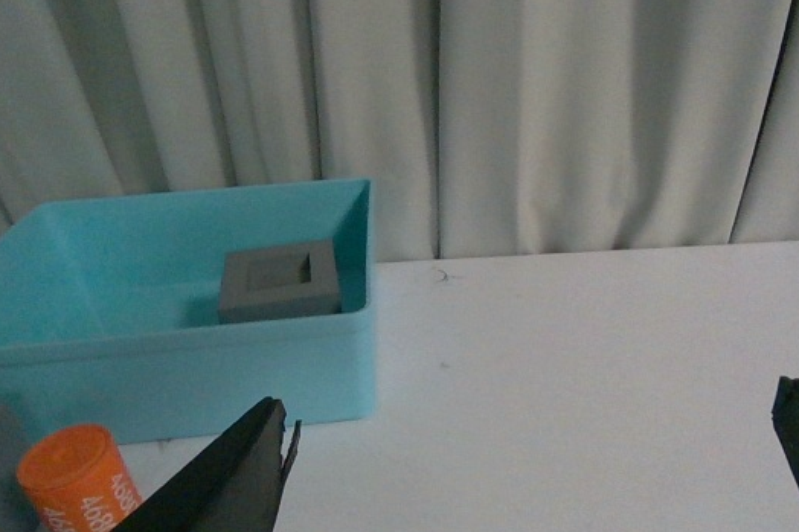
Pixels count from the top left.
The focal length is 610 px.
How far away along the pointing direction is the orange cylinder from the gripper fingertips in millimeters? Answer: 141
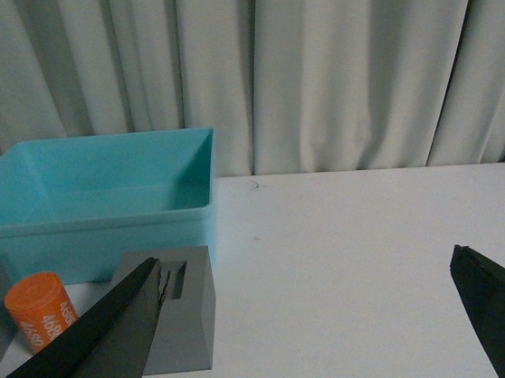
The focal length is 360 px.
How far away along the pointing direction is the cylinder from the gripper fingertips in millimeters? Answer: 144
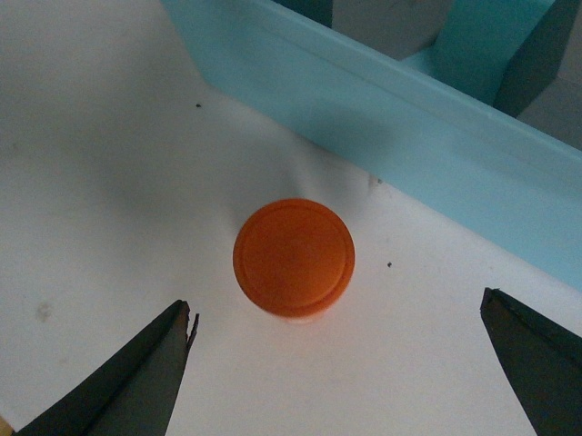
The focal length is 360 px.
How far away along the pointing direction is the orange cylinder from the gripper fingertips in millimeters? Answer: 40
